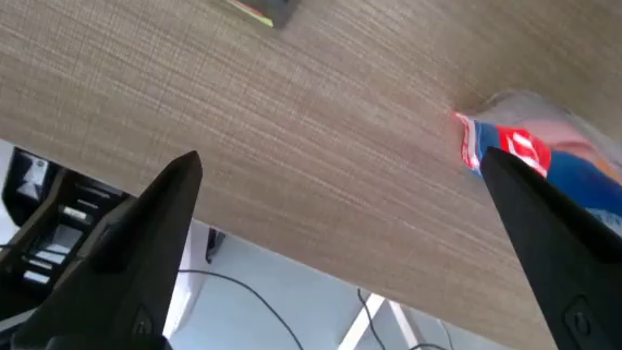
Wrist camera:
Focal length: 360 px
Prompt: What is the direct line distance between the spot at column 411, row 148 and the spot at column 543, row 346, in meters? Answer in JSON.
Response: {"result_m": 0.235}

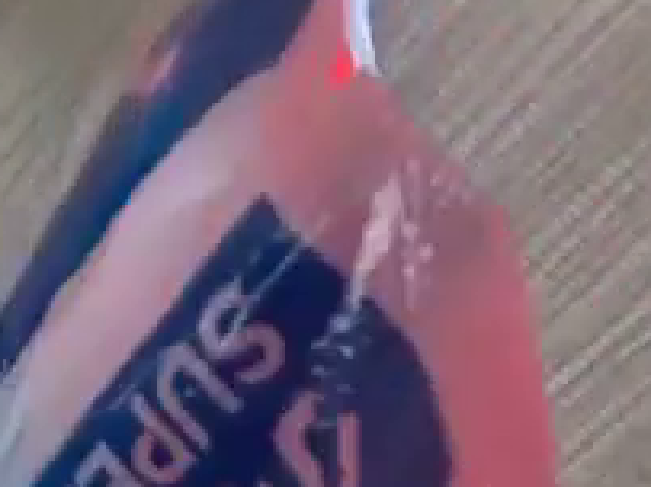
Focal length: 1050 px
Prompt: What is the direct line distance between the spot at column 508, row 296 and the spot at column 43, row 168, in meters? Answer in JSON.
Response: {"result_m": 0.104}

